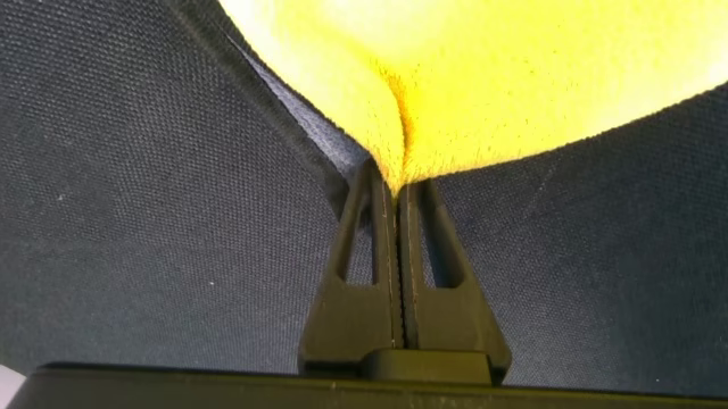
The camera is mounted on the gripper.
How far is pixel (634, 105) to pixel (471, 108) (mm)?
51 millimetres
Pixel (179, 320) from pixel (496, 309), distance (mm)?
164 millimetres
Would pixel (634, 105) be farther from the viewpoint than pixel (496, 309)? (yes/no)
no
